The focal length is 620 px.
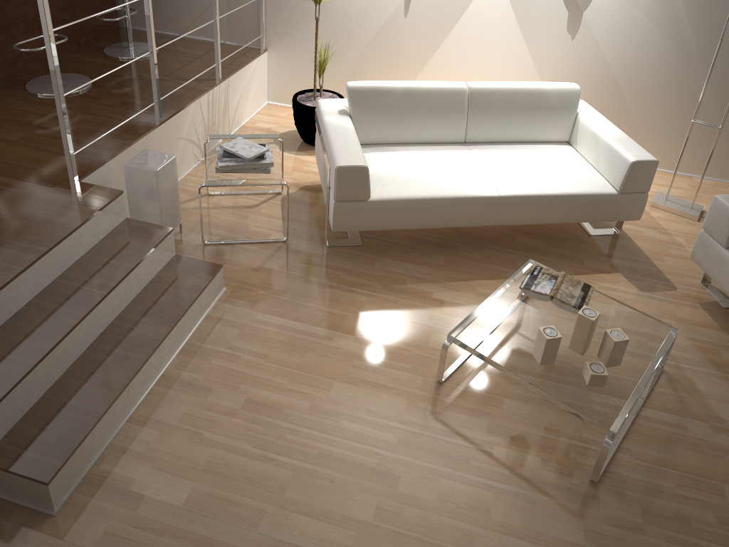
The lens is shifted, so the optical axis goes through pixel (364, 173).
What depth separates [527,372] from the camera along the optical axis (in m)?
2.37

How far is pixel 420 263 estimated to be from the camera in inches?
132

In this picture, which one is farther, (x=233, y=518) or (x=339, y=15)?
(x=339, y=15)

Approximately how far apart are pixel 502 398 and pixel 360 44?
2.94 meters

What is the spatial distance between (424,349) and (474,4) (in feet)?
8.47

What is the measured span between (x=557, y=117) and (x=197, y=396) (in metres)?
2.61

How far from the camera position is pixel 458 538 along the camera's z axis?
205 centimetres

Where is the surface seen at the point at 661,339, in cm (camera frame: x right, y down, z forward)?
(123, 69, 259)

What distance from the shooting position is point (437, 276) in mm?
3266

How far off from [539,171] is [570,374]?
4.61ft

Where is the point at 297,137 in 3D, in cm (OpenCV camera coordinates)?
(-49, -27, 462)

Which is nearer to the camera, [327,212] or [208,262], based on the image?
[208,262]

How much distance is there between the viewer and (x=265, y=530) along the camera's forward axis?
2024 mm

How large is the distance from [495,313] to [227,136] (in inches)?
73.6

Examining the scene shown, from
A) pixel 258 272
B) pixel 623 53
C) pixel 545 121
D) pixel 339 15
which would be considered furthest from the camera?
pixel 339 15

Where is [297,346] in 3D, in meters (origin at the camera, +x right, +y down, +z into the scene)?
(-0.29, 0.76, 2.76)

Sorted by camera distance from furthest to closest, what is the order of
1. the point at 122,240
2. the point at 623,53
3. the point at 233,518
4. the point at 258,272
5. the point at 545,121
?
the point at 623,53
the point at 545,121
the point at 258,272
the point at 122,240
the point at 233,518

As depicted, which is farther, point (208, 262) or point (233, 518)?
point (208, 262)

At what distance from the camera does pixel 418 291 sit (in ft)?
10.3

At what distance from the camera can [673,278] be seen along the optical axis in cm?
340

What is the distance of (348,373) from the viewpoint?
8.65 ft

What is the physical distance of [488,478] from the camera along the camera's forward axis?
224cm

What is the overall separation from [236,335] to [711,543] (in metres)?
1.94
